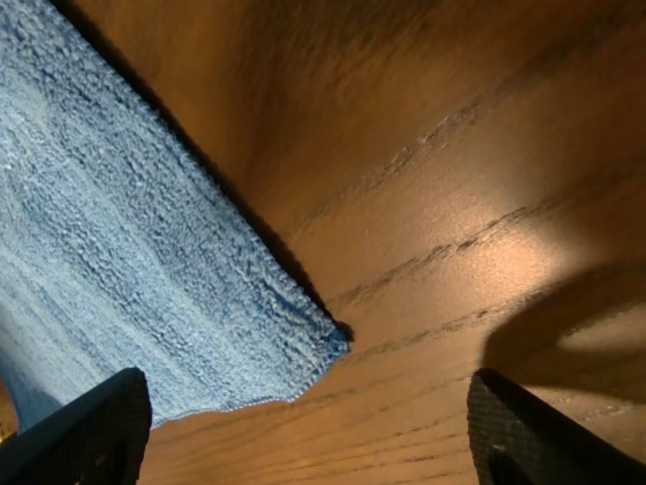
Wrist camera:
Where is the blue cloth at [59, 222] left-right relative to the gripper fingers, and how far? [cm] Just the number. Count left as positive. 8.9
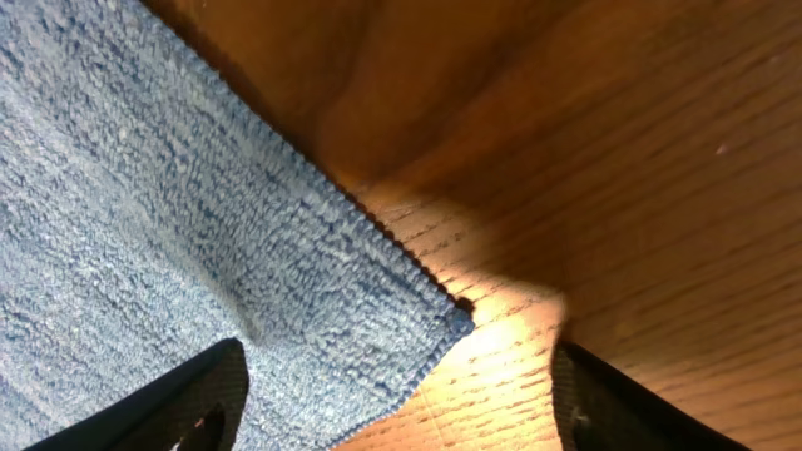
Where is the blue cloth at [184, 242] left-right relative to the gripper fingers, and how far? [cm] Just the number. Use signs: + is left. 5.5
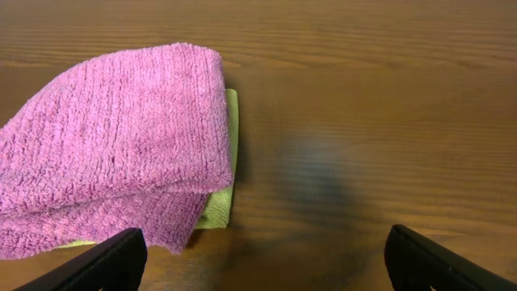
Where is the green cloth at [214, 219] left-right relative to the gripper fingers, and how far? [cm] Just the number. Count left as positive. 3.2
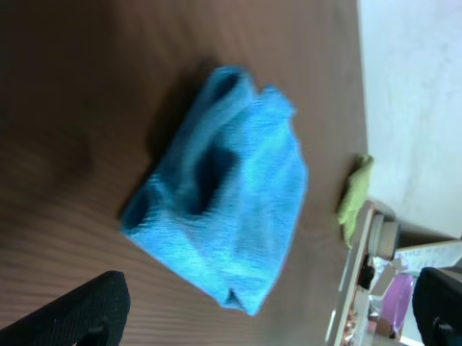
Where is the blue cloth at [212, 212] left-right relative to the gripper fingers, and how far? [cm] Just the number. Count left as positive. 2.3
